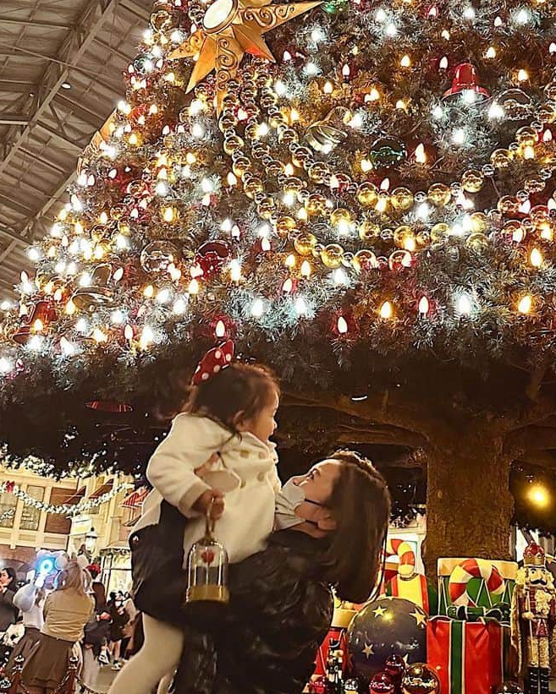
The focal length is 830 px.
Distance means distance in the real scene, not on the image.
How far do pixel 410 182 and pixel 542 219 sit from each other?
594 millimetres

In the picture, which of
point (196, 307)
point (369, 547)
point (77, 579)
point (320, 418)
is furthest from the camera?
point (77, 579)

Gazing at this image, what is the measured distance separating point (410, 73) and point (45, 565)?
48.8 ft

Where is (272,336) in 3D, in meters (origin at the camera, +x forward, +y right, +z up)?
(3.47, -0.02, 0.05)

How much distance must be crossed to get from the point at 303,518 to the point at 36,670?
14.6 feet

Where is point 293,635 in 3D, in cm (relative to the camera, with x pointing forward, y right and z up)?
(285, 5, -94)

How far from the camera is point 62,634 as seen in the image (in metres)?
6.55

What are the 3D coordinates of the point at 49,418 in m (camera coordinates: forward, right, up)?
(4.72, -1.26, -0.39)

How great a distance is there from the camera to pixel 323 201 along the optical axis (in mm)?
3507

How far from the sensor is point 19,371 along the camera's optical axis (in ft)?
14.4

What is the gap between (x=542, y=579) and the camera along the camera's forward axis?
3534mm

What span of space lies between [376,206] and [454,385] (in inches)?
34.2

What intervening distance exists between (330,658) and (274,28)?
2.92 metres

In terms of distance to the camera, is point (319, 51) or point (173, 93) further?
point (173, 93)

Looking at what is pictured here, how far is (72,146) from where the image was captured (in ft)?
52.5

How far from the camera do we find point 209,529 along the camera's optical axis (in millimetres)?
2870

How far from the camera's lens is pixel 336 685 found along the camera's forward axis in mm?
3609

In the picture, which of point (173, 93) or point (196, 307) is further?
point (173, 93)

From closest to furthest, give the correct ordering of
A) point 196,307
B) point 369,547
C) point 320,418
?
point 369,547 → point 196,307 → point 320,418

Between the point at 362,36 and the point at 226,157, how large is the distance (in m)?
0.88

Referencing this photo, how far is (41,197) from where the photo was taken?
66.0 ft

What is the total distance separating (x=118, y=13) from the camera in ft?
42.3

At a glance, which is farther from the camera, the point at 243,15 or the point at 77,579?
the point at 77,579
